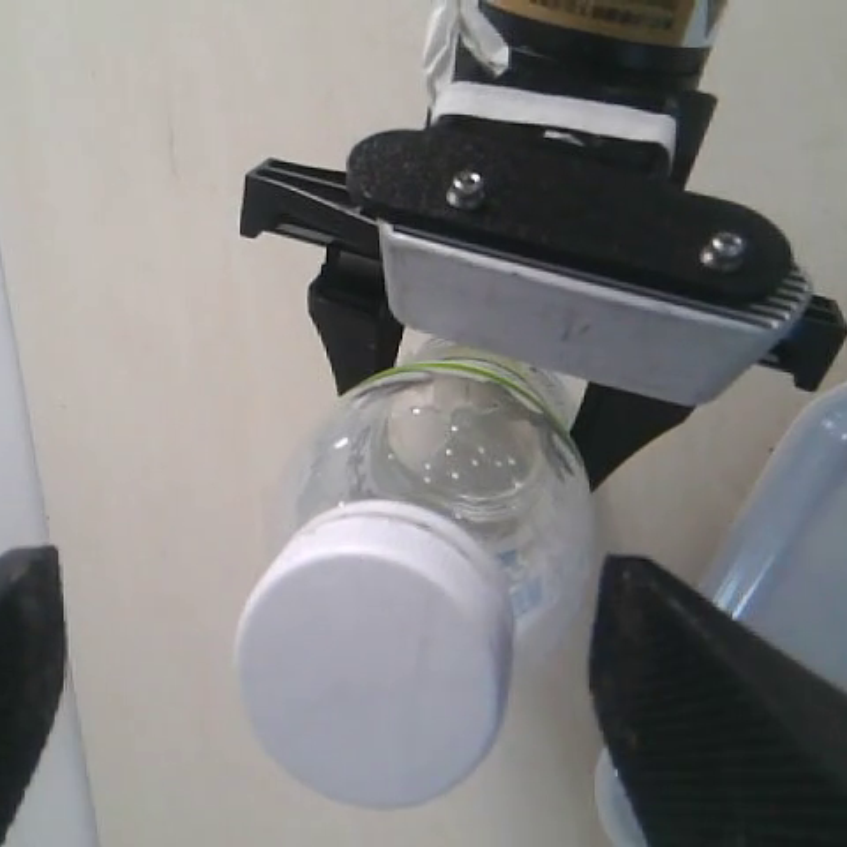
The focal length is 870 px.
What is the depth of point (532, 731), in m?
0.339
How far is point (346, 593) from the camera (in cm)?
12.0
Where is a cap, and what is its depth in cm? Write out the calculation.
Location: (373, 660)
Opposite edges: (352, 802), (395, 503)
Apparent span = √((395 − 352)² + (802 − 503)²) = 302 px
Actual span ≈ 4.2 cm
Distance from the camera = focal length × actual span ÷ apparent span = 870 × 4.2 ÷ 302 = 12.1 cm
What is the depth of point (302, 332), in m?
0.398
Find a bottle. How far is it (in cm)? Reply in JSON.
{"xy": [434, 560], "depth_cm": 11.9}
